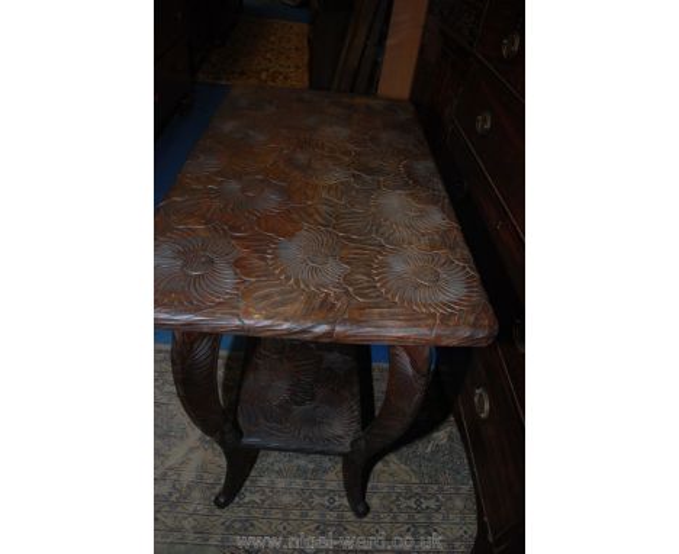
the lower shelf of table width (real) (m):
0.30
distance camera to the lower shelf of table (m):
1.55
